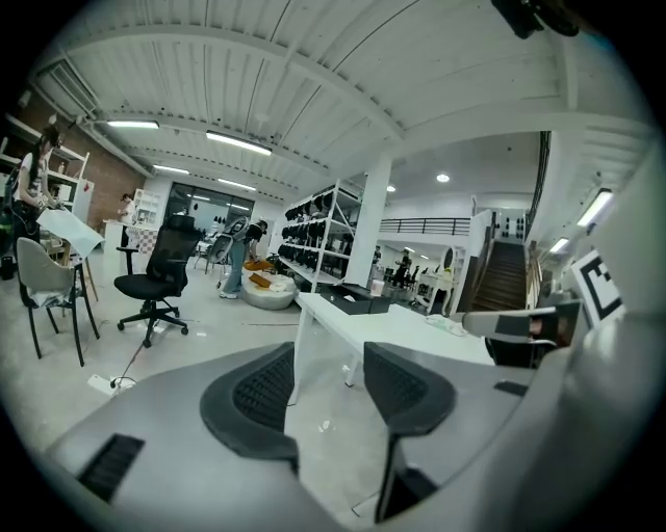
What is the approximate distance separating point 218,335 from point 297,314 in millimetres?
1176

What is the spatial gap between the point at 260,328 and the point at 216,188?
16.871 ft

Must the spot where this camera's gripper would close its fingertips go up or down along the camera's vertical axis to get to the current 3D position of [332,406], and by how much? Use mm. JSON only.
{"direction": "down", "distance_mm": 925}

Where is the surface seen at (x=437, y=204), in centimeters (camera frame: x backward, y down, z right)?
(-585.4, -270.5, 459.7)

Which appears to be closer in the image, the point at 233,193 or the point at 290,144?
the point at 290,144

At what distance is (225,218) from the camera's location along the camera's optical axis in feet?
14.93

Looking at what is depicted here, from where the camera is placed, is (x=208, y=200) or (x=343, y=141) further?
(x=208, y=200)

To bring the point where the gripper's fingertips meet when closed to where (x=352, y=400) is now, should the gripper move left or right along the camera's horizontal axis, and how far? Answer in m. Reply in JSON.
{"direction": "right", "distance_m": 0.140}

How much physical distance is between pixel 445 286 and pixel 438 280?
234 mm

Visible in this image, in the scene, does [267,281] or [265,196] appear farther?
[265,196]

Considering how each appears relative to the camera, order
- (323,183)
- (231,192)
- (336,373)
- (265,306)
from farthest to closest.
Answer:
(231,192), (323,183), (265,306), (336,373)

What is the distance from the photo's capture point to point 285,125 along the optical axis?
2029 mm

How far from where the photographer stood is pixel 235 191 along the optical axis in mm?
4382

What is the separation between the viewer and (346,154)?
2641 millimetres

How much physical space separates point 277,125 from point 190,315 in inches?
121.56

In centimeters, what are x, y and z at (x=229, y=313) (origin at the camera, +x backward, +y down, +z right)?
(-178.6, 61.8, -133.3)

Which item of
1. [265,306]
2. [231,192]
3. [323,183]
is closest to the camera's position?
[265,306]

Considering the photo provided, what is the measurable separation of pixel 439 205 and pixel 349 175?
5213mm

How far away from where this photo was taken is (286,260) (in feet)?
10.61

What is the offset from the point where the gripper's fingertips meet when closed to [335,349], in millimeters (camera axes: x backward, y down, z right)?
(-1476, 858, 29)

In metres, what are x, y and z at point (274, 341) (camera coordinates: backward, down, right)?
(-1.509, 0.798, -0.610)

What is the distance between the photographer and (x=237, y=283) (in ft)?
7.71

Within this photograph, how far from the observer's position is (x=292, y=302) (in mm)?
2706

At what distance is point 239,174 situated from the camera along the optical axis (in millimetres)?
3901

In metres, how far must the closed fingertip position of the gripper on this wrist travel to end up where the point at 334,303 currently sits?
0.59

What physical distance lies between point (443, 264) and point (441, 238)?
323.5 centimetres

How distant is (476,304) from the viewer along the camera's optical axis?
2810mm
